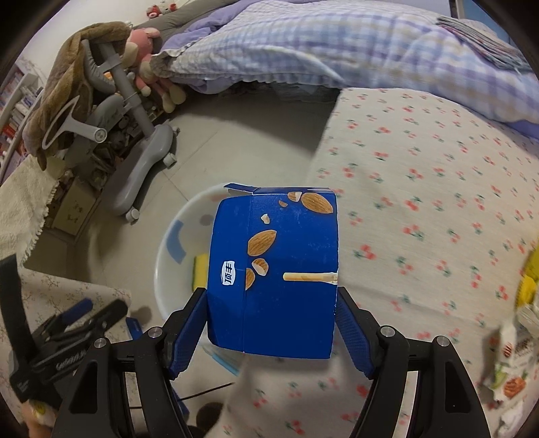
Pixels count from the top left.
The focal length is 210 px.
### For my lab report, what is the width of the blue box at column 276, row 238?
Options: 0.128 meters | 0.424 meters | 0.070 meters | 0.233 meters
0.070 meters

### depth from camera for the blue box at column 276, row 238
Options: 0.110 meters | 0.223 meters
0.110 meters

